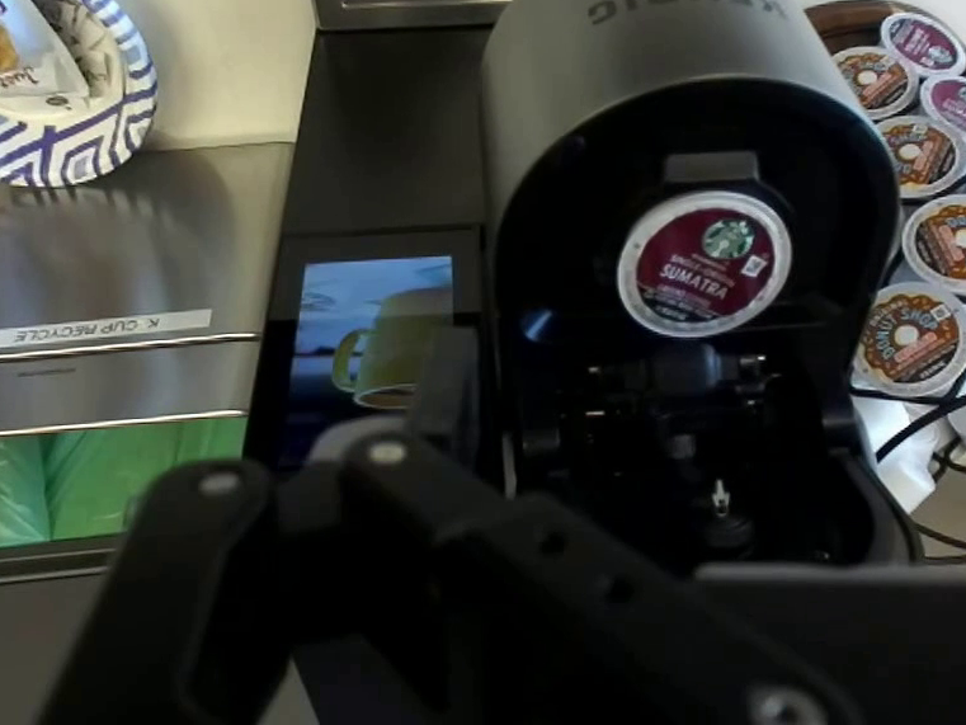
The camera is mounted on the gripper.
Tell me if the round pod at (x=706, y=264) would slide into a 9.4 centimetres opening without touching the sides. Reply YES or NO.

YES.

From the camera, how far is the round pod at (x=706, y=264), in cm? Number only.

26.4

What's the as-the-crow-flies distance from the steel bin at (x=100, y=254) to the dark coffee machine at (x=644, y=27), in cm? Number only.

36.9

